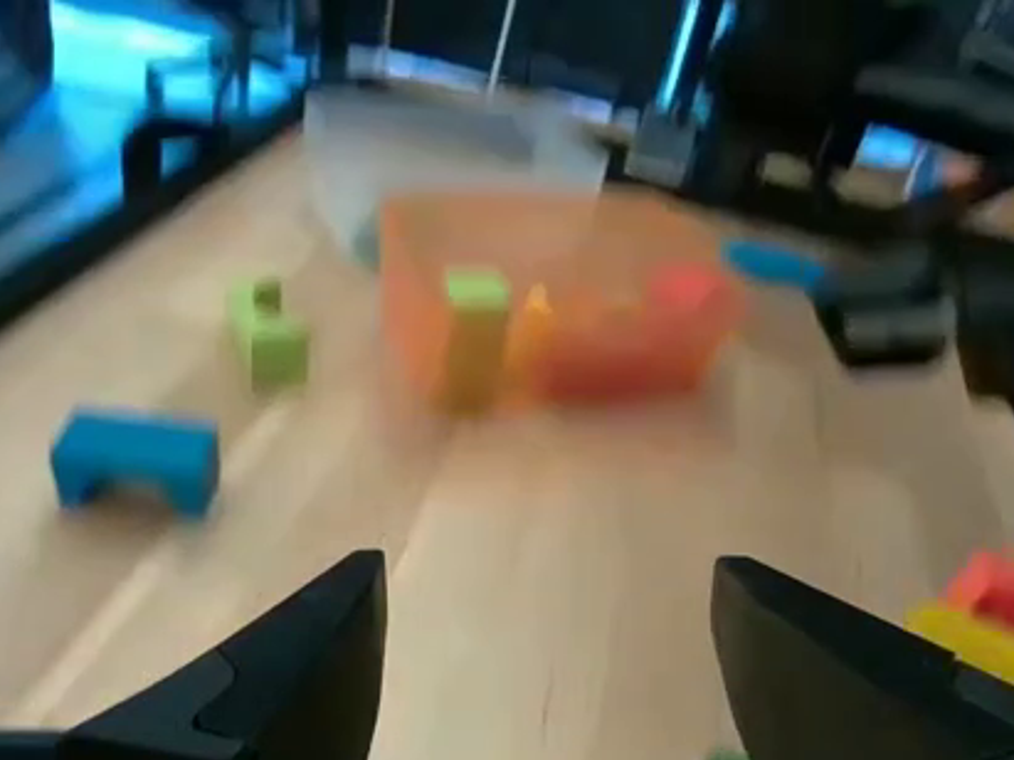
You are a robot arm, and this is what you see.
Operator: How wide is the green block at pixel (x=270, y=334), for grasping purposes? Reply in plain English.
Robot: The physical width of the green block at pixel (x=270, y=334) comes out to 3.6 centimeters.
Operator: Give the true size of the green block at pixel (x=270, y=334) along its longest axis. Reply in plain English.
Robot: Taking its longest dimension, the green block at pixel (x=270, y=334) measures about 5.9 centimeters.
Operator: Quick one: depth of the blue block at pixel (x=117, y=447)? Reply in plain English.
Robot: The estimated depth of the blue block at pixel (x=117, y=447) from the camera is 32.6 centimeters.
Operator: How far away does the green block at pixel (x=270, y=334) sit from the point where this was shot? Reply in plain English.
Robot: Judging by eye, the green block at pixel (x=270, y=334) is 40.0 centimeters from the camera.
